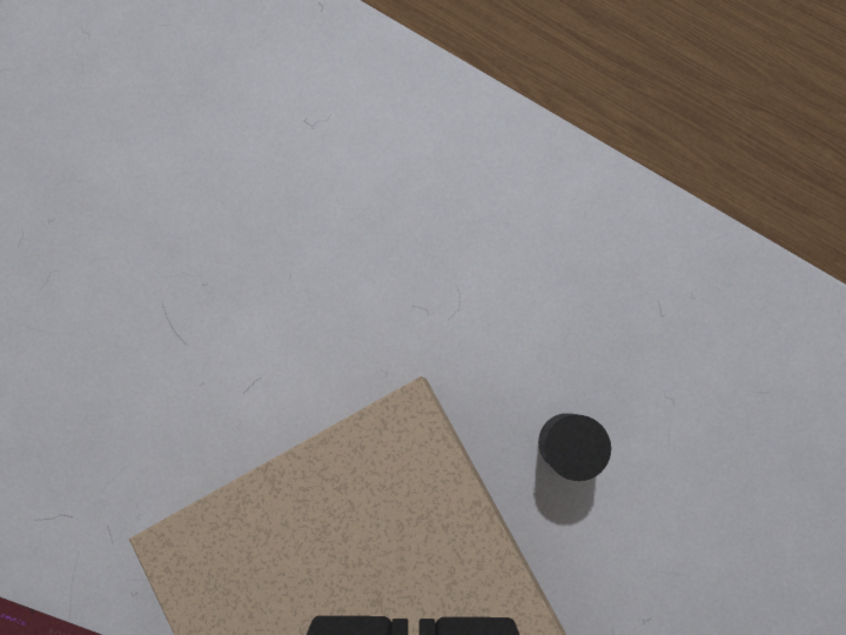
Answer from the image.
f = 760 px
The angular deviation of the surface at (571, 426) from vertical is 90°.
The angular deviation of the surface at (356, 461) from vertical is 90°.
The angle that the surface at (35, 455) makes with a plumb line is 90°.
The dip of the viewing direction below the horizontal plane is 82°.
